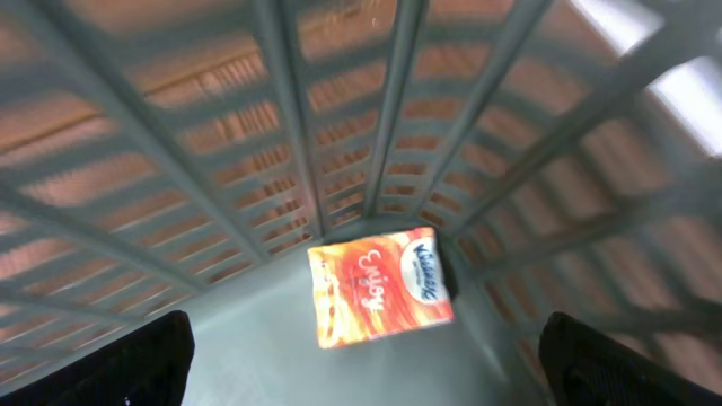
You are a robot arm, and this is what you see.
Side to side, the width of the small orange box at (x=379, y=291) is about 73 mm.
